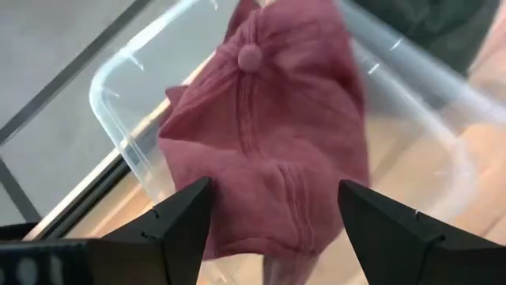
<question>How far is the maroon hat at 269,119 from where the fingertips are?
(A) 0.9 in
(B) 2.5 in
(C) 1.5 in</question>
<answer>(C)</answer>
